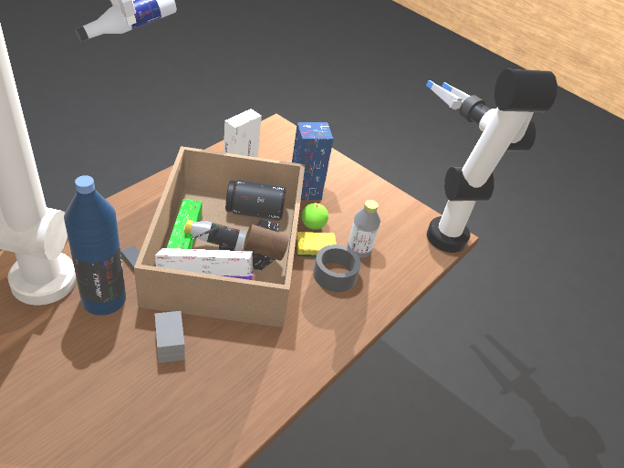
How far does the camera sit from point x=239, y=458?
The camera is 1.02 m from point x=239, y=458.
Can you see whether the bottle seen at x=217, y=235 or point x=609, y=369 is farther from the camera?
That's point x=609, y=369.
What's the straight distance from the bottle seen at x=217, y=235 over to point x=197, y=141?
Estimated: 1.59 m.
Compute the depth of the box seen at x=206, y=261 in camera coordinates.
Roughly 1.19 m from the viewpoint.
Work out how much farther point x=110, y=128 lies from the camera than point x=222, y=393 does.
It's 1.68 m farther away.
